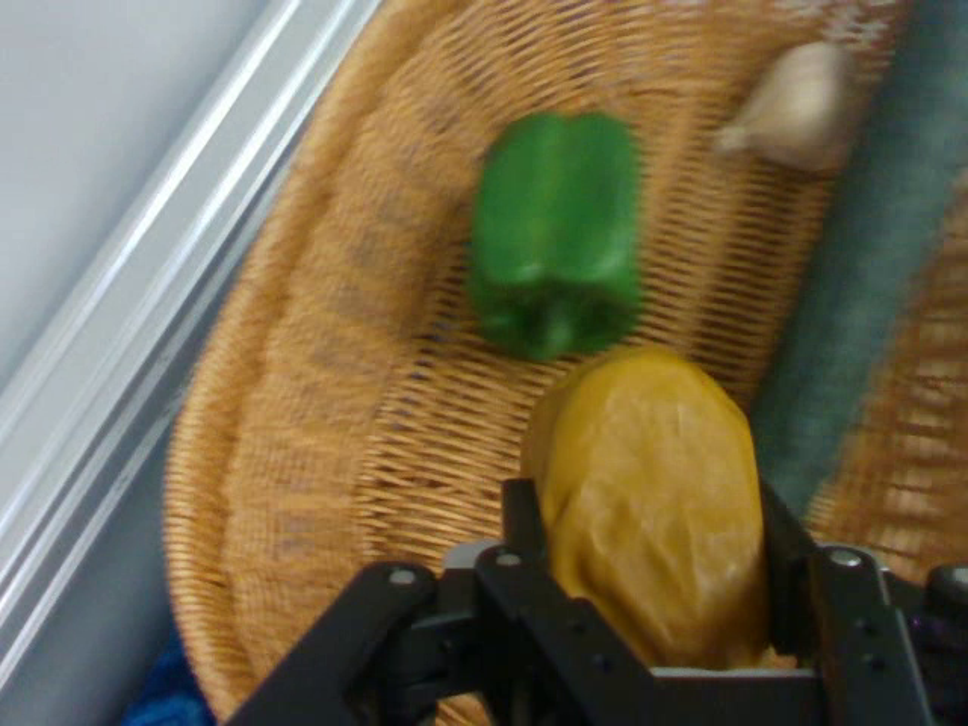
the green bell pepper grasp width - 2.3 inches
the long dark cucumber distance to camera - 11.4 inches
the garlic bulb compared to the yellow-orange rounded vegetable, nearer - the yellow-orange rounded vegetable
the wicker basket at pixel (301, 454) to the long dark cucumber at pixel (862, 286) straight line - 8.0 inches
